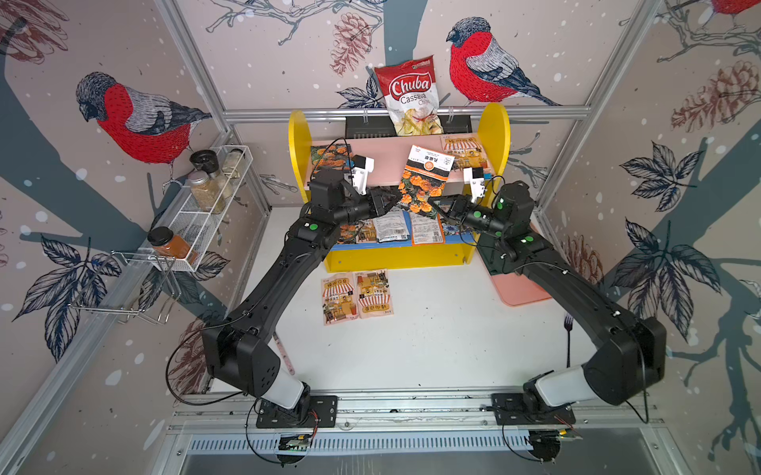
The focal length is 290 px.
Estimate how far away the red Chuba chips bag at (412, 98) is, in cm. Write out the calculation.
Real size ≈ 16.3 cm
Edge pixels: (386, 102), (438, 94)
Apparent size = sqrt((438 - 386)^2 + (102 - 94)^2) = 53 px
Distance from the camera = focal length * real size / apparent size = 290 * 16.3 / 53 = 89.2 cm
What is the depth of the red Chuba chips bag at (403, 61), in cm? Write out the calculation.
Real size ≈ 17.8 cm
Edge pixels: (374, 67), (432, 55)
Apparent size = sqrt((432 - 374)^2 + (67 - 55)^2) = 59 px
Distance from the camera = focal length * real size / apparent size = 290 * 17.8 / 59 = 87.5 cm
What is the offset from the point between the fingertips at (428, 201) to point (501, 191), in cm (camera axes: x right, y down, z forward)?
13.0, -0.9, -13.0
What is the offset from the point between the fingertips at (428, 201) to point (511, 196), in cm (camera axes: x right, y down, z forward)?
14.5, 0.4, -14.3
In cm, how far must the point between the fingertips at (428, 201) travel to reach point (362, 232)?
30.8
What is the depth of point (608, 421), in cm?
73.5
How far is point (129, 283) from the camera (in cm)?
58.6
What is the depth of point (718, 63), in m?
0.592
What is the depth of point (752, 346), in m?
0.550
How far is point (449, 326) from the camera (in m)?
0.895
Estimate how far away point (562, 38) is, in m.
0.801
